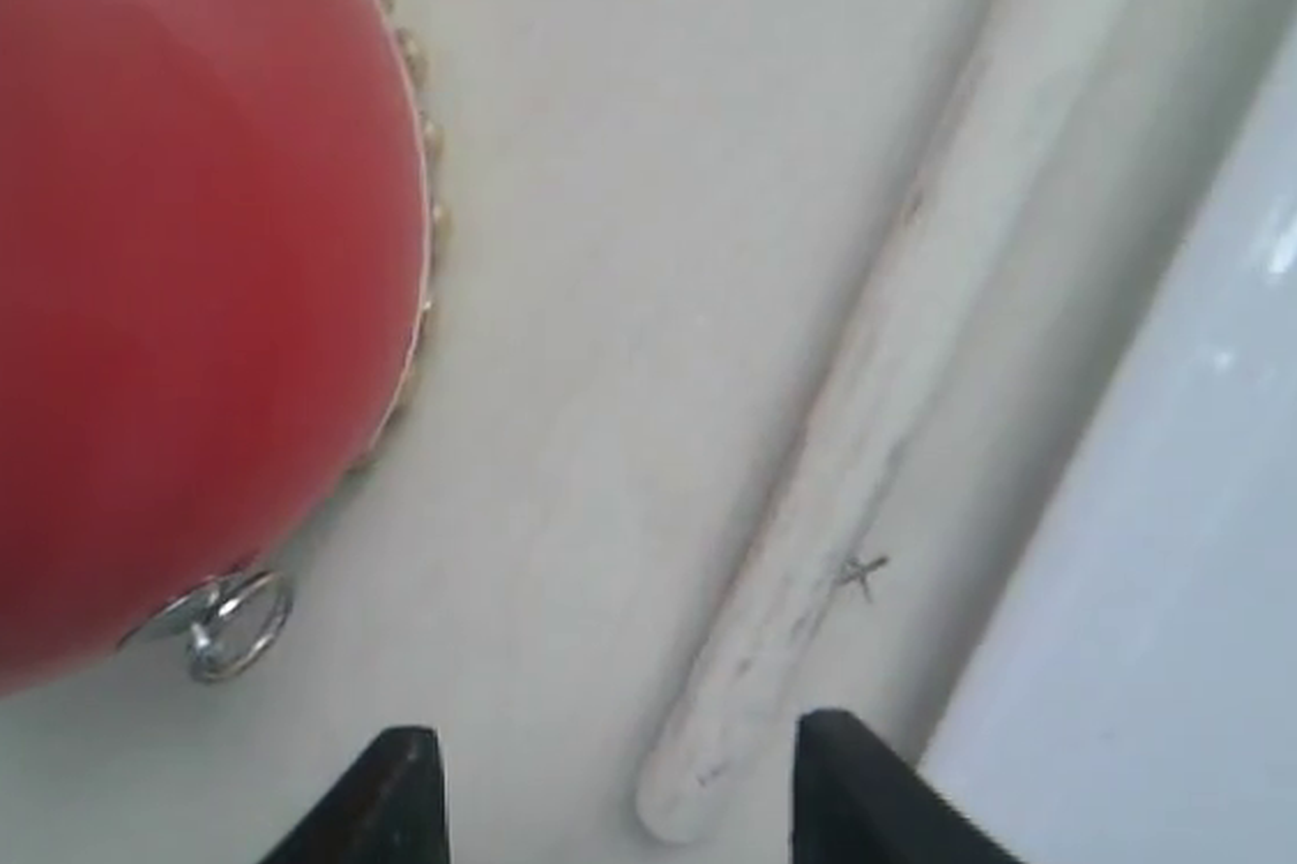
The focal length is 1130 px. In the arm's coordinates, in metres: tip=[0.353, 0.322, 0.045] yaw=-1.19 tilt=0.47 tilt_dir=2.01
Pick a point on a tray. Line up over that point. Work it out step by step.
Tray: pixel (1212, 676)
Going straight down, the gripper lands at: (780, 596)
Error right in the picture ≈ 0.057 m
Error up in the picture ≈ 0.002 m
Picture right, in the arm's axes = (cos(yaw), sin(yaw)) = (cos(-1.19), sin(-1.19)) = (0.372, -0.928)
Picture up, in the arm's axes = (-sin(yaw), cos(yaw)) = (0.928, 0.372)
Move = error right × picture right + error up × picture up = 0.057 × (0.372, -0.928) + 0.002 × (0.928, 0.372) = (0.023, -0.052) m
Target = tip + move = (0.353, 0.322) + (0.023, -0.052) = (0.376, 0.270) m
Length of the move = √(0.023² + (-0.052)²) = 0.057 m
Lined up already (within 0.02 m)? 0.057 ≥ 0.02, so no
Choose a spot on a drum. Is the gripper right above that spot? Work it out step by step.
Drum: pixel (97, 328)
Going straight down, the gripper lands at: (780, 596)
Error right in the picture ≈ -0.050 m
Error up in the picture ≈ 0.048 m
Picture right, in the arm's axes = (cos(yaw), sin(yaw)) = (cos(-1.19), sin(-1.19)) = (0.372, -0.928)
Picture up, in the arm's axes = (-sin(yaw), cos(yaw)) = (0.928, 0.372)
Move = error right × picture right + error up × picture up = -0.050 × (0.372, -0.928) + 0.048 × (0.928, 0.372) = (0.026, 0.064) m
Target = tip + move = (0.353, 0.322) + (0.026, 0.064) = (0.379, 0.386) m
Length of the move = √(0.026² + 0.064²) = 0.069 m
Lined up (within 0.02 m)? 0.069 ≥ 0.02, so no
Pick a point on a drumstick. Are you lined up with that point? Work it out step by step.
Drumstick: pixel (832, 491)
Going straight down, the gripper lands at: (780, 596)
Error right in the picture ≈ 0.006 m
Error up in the picture ≈ 0.017 m
Picture right, in the arm's axes = (cos(yaw), sin(yaw)) = (cos(-1.19), sin(-1.19)) = (0.372, -0.928)
Picture up, in the arm's axes = (-sin(yaw), cos(yaw)) = (0.928, 0.372)
Move = error right × picture right + error up × picture up = 0.006 × (0.372, -0.928) + 0.017 × (0.928, 0.372) = (0.018, 0.001) m
Target = tip + move = (0.353, 0.322) + (0.018, 0.001) = (0.371, 0.323) m
Length of the move = √(0.018² + 0.001²) = 0.018 m
Lined up (within 0.02 m)? 0.018 < 0.02, so yes
